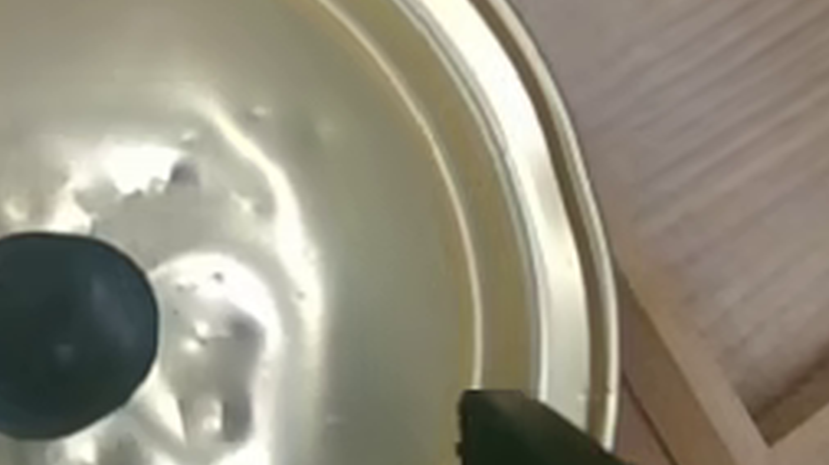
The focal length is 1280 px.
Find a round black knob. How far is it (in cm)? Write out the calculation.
Location: (47, 316)
Opposite edges: (47, 234), (47, 437)
Span in pixels = 437 - 234 = 203 px
Real span ≈ 2.5 cm
Distance = focal length × real span / span in pixels = 1280 × 2.5 / 203 = 15.8 cm
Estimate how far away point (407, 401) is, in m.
0.191
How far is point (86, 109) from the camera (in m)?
0.186
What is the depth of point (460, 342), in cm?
19.5
